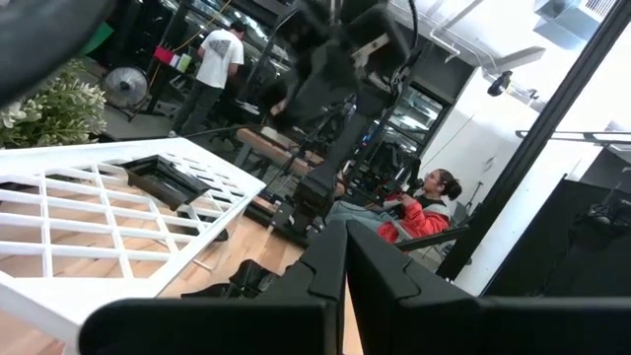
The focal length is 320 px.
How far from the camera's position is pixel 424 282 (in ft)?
0.210

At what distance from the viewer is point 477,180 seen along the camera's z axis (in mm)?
3962

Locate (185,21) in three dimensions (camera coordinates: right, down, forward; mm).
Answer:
(-1662, -2016, 4003)

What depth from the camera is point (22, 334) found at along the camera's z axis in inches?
10.20

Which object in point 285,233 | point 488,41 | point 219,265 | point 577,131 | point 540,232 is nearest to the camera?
point 219,265

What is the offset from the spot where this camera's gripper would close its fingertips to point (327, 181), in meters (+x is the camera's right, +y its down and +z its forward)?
(0.014, -0.017, 0.627)

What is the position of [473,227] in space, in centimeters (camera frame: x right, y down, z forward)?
(35.6, 10.6, 72.5)

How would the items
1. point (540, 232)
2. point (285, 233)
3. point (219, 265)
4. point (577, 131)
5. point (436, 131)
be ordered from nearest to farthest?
point (219, 265), point (285, 233), point (540, 232), point (577, 131), point (436, 131)

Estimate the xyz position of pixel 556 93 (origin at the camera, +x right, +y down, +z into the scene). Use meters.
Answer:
(0.516, -0.189, 0.682)

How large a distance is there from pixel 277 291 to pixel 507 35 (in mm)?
4082

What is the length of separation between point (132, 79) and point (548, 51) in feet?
14.427

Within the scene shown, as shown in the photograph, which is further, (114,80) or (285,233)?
(114,80)

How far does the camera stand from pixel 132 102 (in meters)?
3.611

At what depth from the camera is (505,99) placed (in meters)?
3.870

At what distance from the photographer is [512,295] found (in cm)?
230.5

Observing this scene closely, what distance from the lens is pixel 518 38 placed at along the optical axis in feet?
10.675

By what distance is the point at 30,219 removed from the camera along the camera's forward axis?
166 millimetres

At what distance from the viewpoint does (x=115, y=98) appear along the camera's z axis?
11.723ft

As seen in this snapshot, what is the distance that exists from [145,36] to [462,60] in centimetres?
402.2

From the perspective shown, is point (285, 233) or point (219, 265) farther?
point (285, 233)

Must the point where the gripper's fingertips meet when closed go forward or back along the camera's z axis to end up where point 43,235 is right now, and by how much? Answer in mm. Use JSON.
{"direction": "forward", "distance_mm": 52}

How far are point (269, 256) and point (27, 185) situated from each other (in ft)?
1.449

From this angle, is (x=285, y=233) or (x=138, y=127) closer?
(x=285, y=233)

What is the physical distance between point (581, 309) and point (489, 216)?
0.773 m

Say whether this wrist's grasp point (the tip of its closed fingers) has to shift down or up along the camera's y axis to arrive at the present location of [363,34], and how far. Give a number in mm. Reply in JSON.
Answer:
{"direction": "up", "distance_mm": 174}

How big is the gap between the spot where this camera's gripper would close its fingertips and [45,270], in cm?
13.7

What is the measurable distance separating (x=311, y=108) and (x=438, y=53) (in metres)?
4.337
